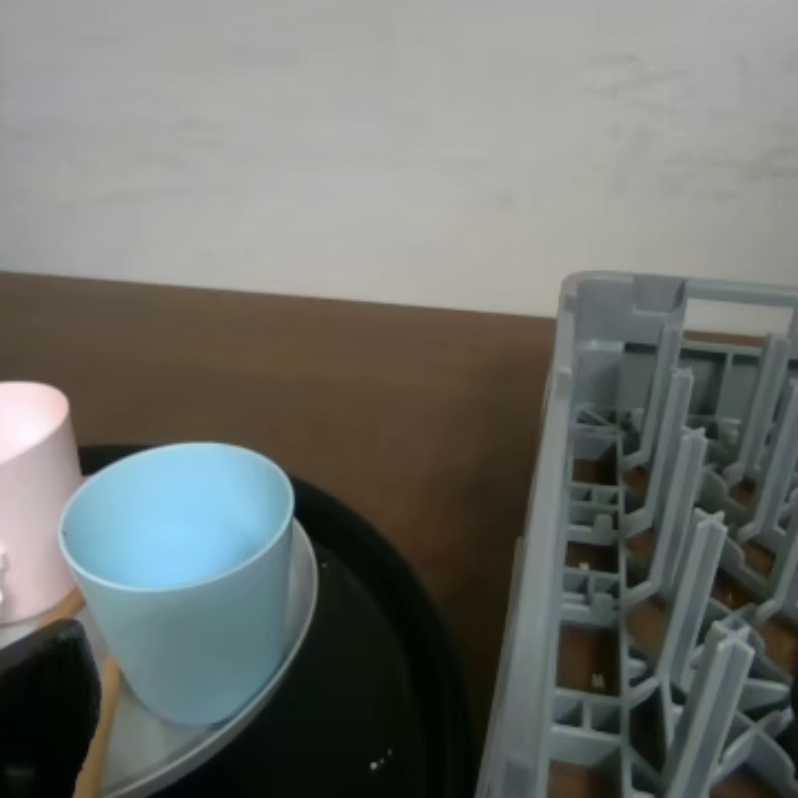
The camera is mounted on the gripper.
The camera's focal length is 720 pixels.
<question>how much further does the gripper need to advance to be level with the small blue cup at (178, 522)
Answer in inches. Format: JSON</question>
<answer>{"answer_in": 6.3}</answer>
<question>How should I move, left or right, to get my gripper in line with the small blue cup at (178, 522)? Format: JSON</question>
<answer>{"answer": "left"}</answer>
